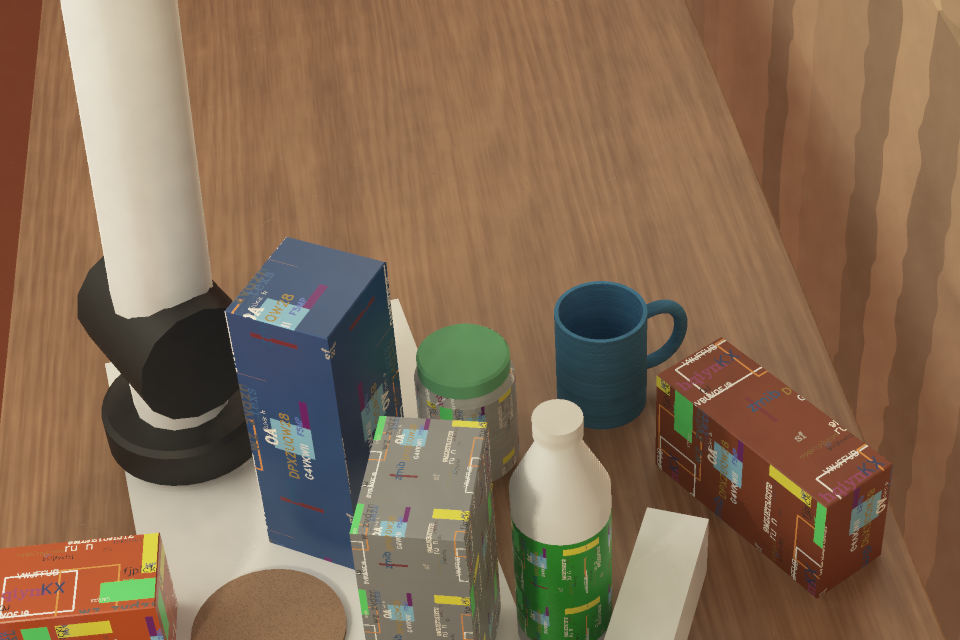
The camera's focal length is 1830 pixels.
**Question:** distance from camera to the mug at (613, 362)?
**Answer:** About 1.275 m.

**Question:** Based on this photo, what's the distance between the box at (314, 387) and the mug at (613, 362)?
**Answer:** About 0.248 m.

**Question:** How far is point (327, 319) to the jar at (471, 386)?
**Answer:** About 0.150 m.

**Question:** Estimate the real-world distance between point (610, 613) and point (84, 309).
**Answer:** About 0.422 m.

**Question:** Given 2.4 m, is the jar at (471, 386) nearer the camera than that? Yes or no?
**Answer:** Yes.

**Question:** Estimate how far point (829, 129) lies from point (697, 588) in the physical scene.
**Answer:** About 0.658 m.

